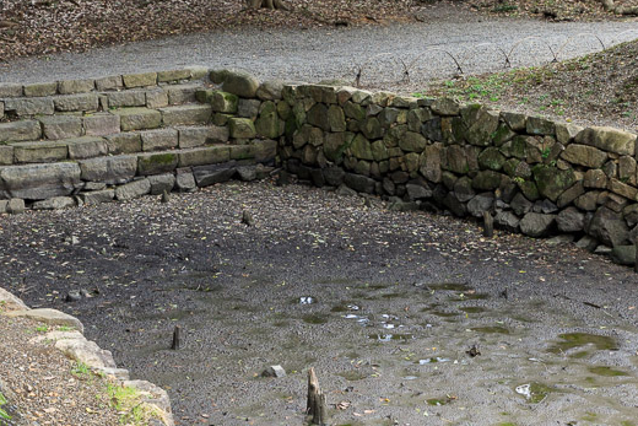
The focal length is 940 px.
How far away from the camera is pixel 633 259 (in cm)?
790

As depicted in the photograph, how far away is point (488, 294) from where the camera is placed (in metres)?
7.30

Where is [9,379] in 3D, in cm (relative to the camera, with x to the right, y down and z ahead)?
(-138, 74, 415)

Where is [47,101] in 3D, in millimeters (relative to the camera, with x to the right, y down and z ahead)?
(-2929, -1203, 9929)

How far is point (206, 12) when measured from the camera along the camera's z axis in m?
15.2

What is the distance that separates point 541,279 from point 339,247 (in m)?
1.80

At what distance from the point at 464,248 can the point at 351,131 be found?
2.35 metres

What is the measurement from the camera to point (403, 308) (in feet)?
23.0

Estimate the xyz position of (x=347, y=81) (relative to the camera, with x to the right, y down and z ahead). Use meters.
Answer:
(0.33, -1.51, 10.73)

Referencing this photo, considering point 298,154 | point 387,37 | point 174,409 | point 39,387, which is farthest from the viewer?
point 387,37

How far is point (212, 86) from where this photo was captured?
11.1 metres

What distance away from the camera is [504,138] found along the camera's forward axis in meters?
8.98

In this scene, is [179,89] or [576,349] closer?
[576,349]

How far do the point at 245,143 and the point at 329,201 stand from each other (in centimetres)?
156

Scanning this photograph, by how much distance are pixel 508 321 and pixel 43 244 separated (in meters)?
4.21

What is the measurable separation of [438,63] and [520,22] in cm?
423

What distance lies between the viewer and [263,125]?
35.7ft

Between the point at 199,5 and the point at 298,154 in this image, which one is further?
the point at 199,5

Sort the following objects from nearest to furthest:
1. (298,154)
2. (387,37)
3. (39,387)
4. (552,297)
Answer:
(39,387) < (552,297) < (298,154) < (387,37)

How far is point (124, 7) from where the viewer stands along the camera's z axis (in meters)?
15.0

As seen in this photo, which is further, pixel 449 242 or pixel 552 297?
pixel 449 242

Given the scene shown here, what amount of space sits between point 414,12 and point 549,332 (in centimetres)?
1060

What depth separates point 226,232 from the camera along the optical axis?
882 centimetres
